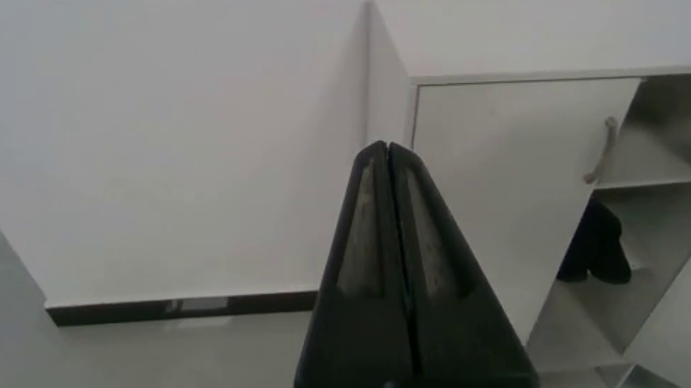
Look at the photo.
From the camera's point of view, how much farther is the spot at (299,142) than the spot at (183,34)?
=> 4.6 inches
need distance the open cabinet at (520,200) to the spot at (632,87)
=> 5.9 inches
Which of the two, the spot at (632,87) or the open cabinet at (520,200), is further from the camera?
=> the open cabinet at (520,200)
How far does the camera sit from the spot at (642,11)?
=> 18.7 inches
camera to the spot at (483,145) longer than camera to the spot at (268,324)?
=> no
What's the z-distance of the spot at (546,49) from the camera?
=> 16.3 inches
